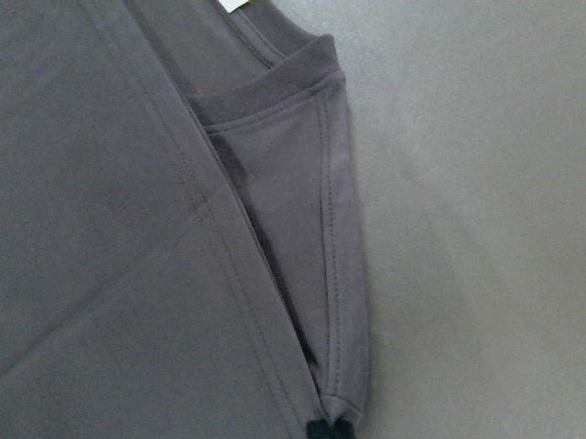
What's the depth to pixel (305, 21)? I need it in inches.

8.3 inches.

From the camera's viewpoint, is pixel (35, 317) closer in than pixel (494, 268)?

No.

Pick the nearer of pixel (116, 230) and pixel (489, 112).

Pixel (489, 112).

Tell me the distance from the viewpoint to pixel (418, 96). I need it in inches.

7.8 inches.

What's the depth of pixel (374, 28) in this frame? I need it in inches.

8.0 inches.

